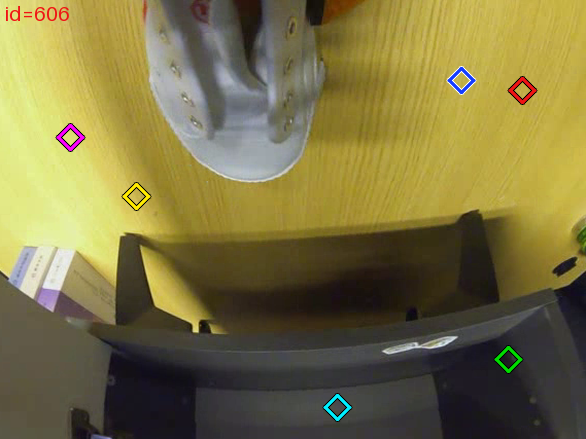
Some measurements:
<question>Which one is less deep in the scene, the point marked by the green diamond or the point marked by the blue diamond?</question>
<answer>the point marked by the blue diamond</answer>
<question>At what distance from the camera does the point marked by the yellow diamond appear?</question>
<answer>That's 0.252m.</answer>
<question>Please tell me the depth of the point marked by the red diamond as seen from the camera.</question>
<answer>It's roughly 0.186m from the lens.</answer>
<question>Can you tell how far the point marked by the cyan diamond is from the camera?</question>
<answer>0.419m from the camera.</answer>
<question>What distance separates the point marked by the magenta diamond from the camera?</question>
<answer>Close to 0.202m.</answer>
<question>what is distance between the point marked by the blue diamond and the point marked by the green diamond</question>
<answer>0.276m or so.</answer>
